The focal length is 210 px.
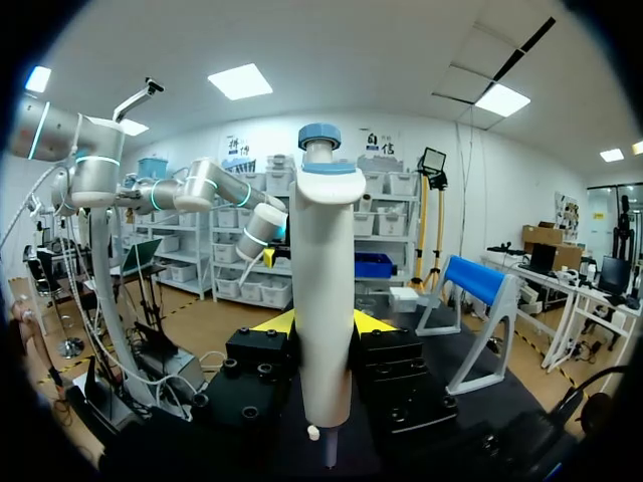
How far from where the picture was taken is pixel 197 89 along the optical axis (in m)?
1.770

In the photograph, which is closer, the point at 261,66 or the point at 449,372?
the point at 449,372

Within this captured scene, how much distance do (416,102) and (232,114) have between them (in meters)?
2.591

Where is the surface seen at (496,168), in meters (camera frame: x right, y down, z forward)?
(2.555, -1.003, 2.287)

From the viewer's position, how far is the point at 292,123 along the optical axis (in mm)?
2644

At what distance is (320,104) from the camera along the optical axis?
2449mm

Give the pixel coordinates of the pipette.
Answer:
[324,302]

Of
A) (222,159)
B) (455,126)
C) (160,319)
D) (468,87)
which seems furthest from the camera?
(222,159)

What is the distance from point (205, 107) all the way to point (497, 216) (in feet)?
14.744

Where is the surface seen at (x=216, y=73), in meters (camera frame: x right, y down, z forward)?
(-1.146, -1.690, 1.510)

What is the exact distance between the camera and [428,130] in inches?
94.80

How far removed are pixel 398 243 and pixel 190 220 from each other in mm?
2684

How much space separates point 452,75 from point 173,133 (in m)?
4.347

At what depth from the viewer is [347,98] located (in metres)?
2.264

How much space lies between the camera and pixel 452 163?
7.845 ft

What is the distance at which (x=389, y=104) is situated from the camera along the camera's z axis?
2.284 metres

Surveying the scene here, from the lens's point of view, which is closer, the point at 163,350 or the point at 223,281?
the point at 163,350

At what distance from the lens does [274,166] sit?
7.283 ft
